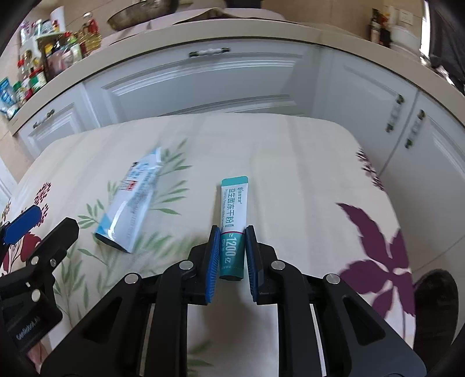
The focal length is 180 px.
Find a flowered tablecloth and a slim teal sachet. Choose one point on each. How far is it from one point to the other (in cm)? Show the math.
Flowered tablecloth: at (291, 174), depth ≈ 17.2 cm
Slim teal sachet: at (233, 208), depth ≈ 13.3 cm
Gap in the image plane ≈ 6.5 cm
Depth gap = 17.2 − 13.3 = 3.9 cm
Total distance = √(gap in the image plane² + depth gap²) = √(6.5² + 3.9²) = 7.6 cm
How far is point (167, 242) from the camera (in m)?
0.131
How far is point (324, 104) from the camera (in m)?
0.579
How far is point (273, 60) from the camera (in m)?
0.470
